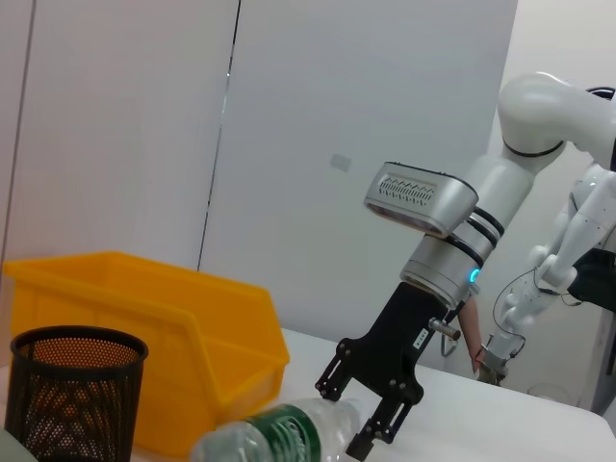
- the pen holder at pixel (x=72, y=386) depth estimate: 347 mm
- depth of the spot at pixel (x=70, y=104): 589 mm
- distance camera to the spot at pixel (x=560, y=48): 2273 mm
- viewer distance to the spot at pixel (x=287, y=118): 896 mm
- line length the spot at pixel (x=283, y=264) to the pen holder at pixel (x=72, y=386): 571 mm
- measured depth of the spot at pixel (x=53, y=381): 345 mm
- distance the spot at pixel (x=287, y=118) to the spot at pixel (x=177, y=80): 188 mm
